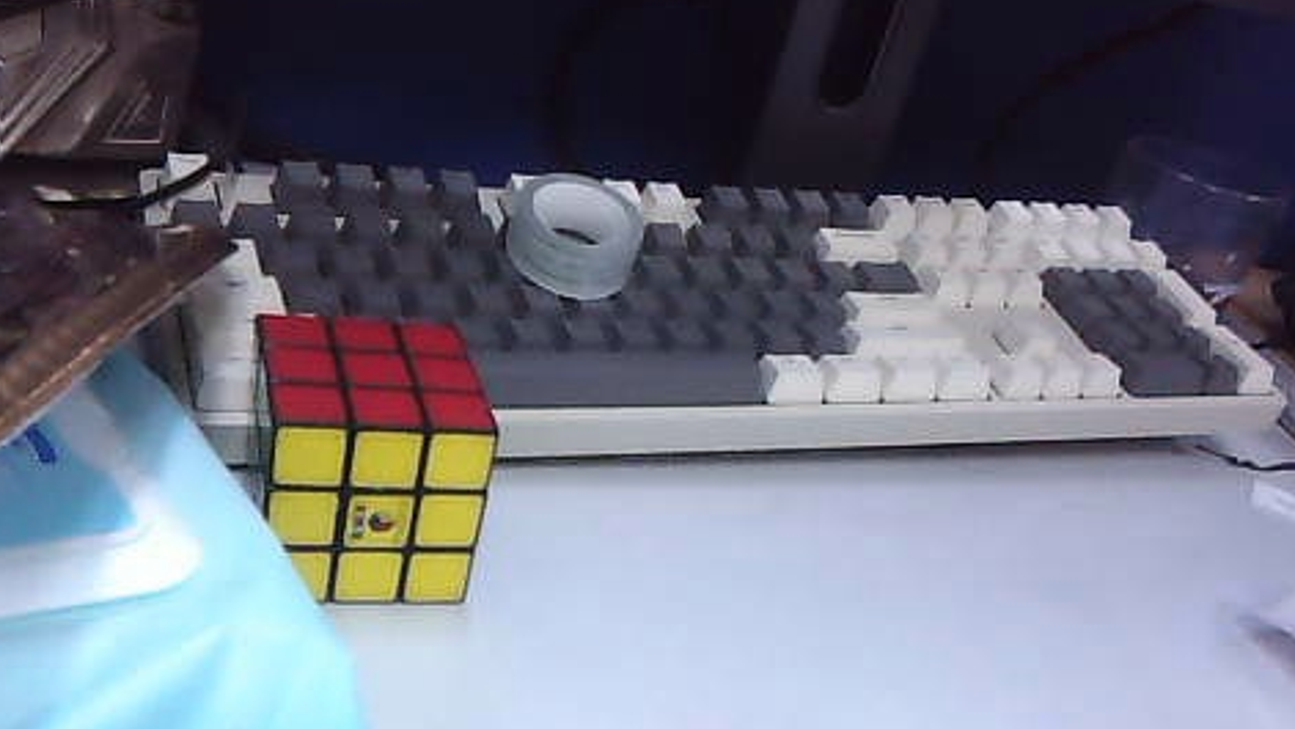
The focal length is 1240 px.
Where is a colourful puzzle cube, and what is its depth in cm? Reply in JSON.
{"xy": [380, 419], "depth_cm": 29.9}
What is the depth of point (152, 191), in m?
0.426
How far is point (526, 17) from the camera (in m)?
0.547
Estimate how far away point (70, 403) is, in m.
0.301
